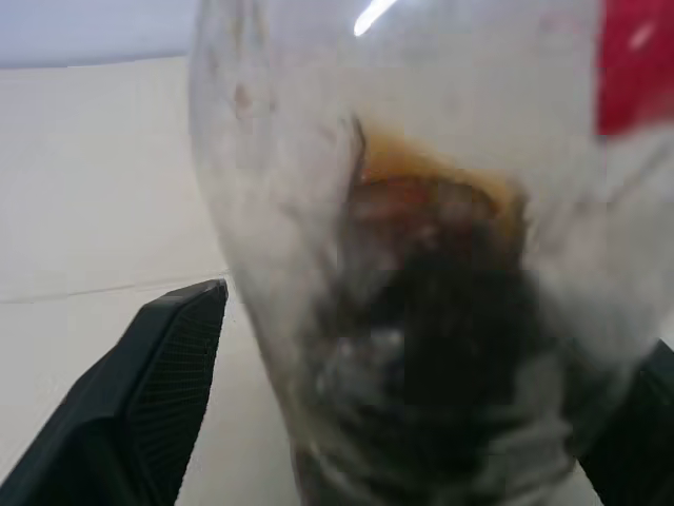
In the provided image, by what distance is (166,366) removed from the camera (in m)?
0.067

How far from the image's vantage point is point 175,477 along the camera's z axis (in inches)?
2.69

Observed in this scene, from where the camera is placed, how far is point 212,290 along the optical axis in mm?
91

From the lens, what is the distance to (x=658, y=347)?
0.072 metres

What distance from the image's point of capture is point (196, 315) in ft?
0.263

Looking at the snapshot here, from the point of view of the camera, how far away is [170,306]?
0.074 meters

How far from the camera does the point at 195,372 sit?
0.256 feet

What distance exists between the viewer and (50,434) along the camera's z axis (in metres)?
0.056

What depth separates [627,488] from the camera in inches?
2.60
